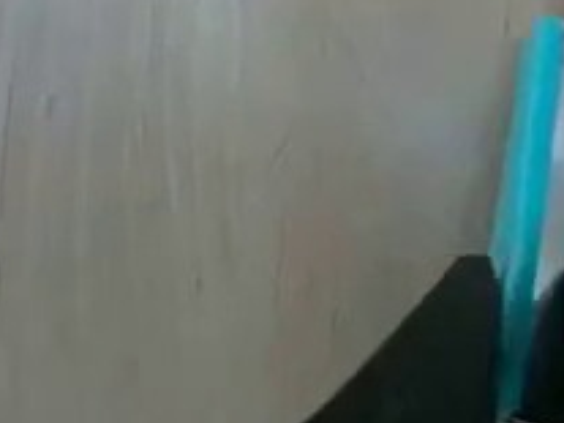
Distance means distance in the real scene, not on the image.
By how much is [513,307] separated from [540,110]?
0.96 inches

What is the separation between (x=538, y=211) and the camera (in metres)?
0.104

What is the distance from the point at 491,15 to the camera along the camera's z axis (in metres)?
0.111

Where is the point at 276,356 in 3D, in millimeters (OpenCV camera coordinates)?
(0, 17, 110)

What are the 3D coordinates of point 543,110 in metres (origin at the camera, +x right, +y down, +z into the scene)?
(0.033, -0.012, 0.106)

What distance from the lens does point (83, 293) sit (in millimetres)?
110

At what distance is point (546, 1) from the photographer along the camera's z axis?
11.1 cm

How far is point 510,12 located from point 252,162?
0.126ft

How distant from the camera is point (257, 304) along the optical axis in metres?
0.110

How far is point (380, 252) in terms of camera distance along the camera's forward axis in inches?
4.35

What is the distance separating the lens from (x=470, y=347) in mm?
80

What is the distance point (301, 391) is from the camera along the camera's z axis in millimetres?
110

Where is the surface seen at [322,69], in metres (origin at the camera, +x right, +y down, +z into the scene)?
(0.005, -0.018, 0.110)

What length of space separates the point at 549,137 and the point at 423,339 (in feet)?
0.122

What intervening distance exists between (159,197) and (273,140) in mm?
15

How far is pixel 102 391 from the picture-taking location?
0.110 m
